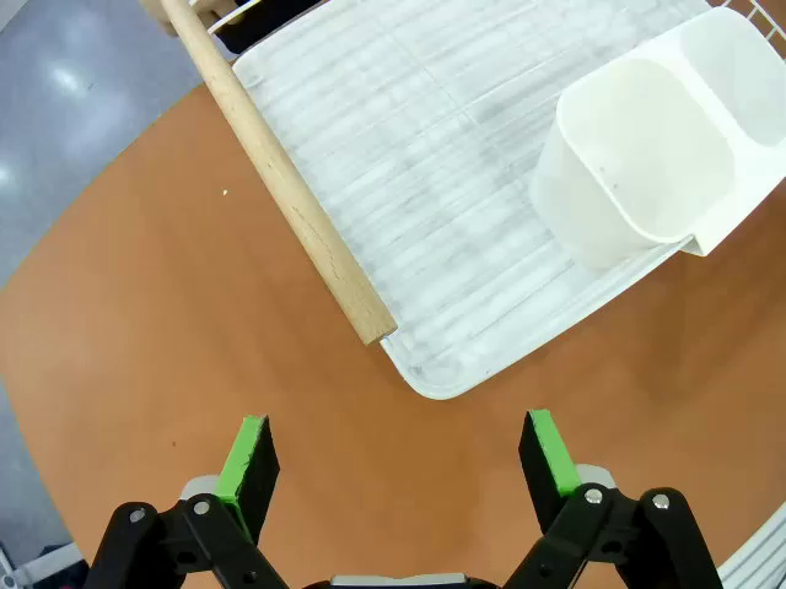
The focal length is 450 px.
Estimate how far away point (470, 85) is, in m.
0.307
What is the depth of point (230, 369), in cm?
31.0
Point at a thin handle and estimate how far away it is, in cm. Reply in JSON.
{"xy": [328, 252], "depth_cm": 16.5}
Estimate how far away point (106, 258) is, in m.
0.337
